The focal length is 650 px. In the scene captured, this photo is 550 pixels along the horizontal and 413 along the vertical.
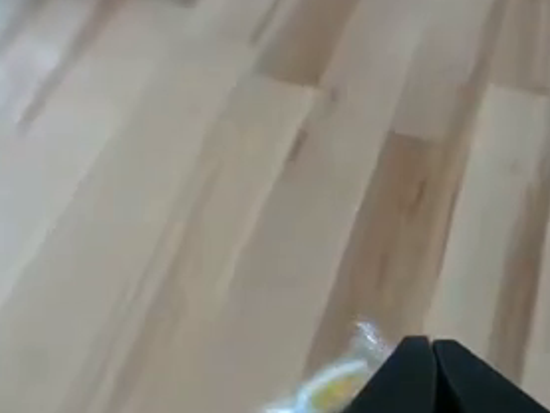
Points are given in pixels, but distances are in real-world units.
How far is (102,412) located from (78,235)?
88 millimetres

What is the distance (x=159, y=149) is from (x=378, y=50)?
5.29 inches

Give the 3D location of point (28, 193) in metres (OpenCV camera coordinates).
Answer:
(-0.116, -0.005, 0.331)

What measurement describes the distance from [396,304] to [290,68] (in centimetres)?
15.8

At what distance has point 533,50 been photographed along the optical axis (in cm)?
36.1

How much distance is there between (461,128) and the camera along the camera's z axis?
13.03 inches

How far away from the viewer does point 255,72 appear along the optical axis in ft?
1.210

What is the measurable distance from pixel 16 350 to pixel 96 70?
0.168 meters

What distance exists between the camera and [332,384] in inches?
9.98

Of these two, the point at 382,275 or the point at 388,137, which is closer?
the point at 382,275

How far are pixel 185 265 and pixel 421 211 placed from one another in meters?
0.112

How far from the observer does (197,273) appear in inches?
11.55

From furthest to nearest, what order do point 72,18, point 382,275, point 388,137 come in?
point 72,18 → point 388,137 → point 382,275

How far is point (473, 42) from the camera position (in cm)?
36.9

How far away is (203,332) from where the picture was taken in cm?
27.5

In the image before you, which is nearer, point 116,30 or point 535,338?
point 535,338

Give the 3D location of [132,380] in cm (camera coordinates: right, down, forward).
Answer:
(-5.7, 7.1, 26.6)

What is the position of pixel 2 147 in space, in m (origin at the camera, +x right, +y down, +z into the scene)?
(-0.135, -0.028, 0.351)

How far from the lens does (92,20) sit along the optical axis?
1.335ft

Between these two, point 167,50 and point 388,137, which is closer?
point 388,137

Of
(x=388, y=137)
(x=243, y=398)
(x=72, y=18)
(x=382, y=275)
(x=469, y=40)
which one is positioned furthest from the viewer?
(x=72, y=18)

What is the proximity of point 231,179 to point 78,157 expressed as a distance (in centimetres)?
7.9

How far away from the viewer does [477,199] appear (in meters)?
0.302
